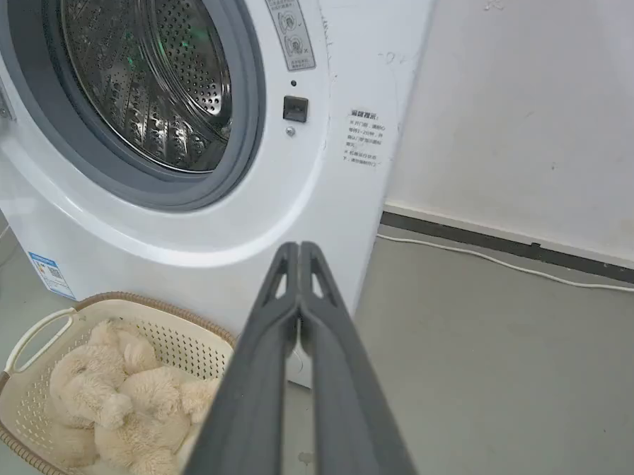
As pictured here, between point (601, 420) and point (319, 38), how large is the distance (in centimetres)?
76.5

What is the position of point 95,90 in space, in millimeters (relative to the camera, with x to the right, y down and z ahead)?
(-326, -217, 478)

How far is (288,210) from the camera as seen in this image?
38.1 cm

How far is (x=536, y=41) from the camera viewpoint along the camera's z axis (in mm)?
657

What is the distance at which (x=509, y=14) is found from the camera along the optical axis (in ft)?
2.12

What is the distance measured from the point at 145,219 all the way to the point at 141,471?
1.083 feet

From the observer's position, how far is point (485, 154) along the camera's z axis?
802mm

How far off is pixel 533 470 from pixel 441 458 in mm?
143

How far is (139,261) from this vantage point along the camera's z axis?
498 mm

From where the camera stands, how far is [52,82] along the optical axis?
16.47 inches

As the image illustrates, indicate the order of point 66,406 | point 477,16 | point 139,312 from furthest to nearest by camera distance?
point 477,16, point 139,312, point 66,406

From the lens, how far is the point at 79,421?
430 millimetres

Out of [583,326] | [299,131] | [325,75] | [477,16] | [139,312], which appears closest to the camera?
[325,75]

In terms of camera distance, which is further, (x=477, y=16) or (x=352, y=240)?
(x=477, y=16)

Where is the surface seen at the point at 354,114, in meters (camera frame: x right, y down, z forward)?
(0.030, -0.101, 0.284)

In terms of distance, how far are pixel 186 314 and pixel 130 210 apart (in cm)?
17.8

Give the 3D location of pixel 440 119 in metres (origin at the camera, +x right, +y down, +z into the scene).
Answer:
(0.273, -0.263, 0.787)

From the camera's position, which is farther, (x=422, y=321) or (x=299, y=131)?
(x=422, y=321)

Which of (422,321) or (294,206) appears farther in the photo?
(422,321)

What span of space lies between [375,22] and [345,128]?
0.08m

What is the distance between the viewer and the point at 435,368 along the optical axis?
66.7 cm

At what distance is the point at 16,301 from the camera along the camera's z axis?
2.211ft

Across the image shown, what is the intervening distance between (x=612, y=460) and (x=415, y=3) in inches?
29.02
